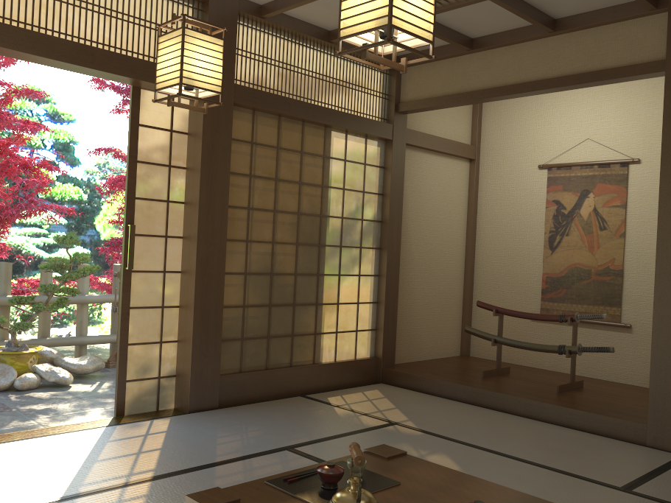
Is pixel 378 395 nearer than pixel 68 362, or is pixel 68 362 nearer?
pixel 378 395

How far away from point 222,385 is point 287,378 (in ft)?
2.08

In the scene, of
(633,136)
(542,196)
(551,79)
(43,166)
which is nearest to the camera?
(551,79)

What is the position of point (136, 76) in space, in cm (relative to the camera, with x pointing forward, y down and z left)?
(418, -113, 128)

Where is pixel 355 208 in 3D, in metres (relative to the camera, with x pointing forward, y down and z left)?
(5.80, -0.39, -0.18)

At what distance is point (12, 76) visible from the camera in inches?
378

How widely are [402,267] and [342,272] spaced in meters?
0.81

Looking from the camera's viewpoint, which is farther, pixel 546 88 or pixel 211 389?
pixel 546 88

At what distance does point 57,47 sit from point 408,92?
10.4 ft

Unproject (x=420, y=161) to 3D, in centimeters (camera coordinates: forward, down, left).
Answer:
(640, -88, -83)

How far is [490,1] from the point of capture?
4384mm

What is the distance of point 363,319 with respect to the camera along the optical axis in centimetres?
593

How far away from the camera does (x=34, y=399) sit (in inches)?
201

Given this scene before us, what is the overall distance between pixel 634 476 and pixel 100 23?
4180mm

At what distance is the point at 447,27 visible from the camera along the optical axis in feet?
17.0

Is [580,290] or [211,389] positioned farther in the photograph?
[580,290]

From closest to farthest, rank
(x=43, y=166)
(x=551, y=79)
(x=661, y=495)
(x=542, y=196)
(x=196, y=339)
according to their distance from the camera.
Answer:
(x=661, y=495) < (x=196, y=339) < (x=551, y=79) < (x=542, y=196) < (x=43, y=166)

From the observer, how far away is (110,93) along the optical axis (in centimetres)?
1045

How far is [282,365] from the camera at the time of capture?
17.3 feet

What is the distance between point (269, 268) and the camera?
202 inches

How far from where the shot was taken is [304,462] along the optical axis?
3.61m

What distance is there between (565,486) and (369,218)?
3.04 m

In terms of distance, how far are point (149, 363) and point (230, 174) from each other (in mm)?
1488
